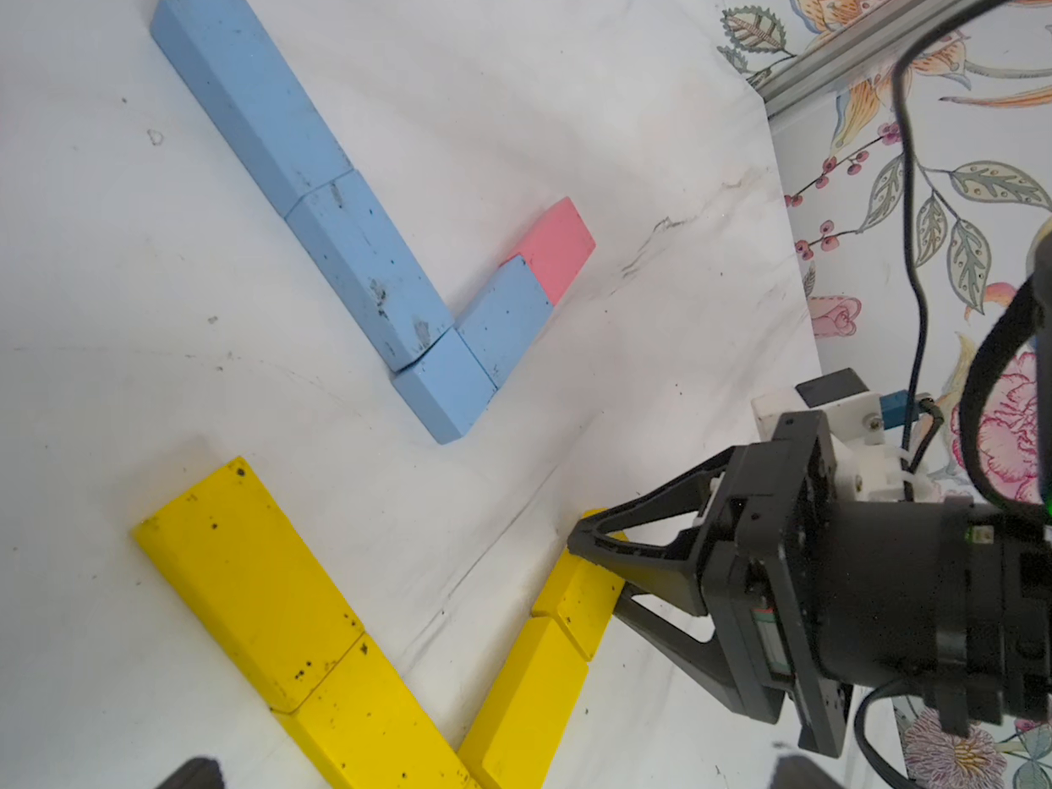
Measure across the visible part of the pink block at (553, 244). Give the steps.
True span ≈ 3.2 cm
Edges: (532, 227), (581, 267)
Span in pixels = √((581 − 532)² + (267 − 227)²) = 63 px
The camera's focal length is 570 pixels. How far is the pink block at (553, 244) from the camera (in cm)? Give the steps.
Depth = focal length × true span / span in pixels = 570 × 3.2 / 63 = 29.0 cm
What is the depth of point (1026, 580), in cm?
14.0
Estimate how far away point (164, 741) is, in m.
0.143
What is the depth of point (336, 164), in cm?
19.3
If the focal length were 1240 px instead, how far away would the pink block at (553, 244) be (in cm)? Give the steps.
Depth = focal length × true span / span in pixels = 1240 × 3.2 / 63 = 63.0 cm
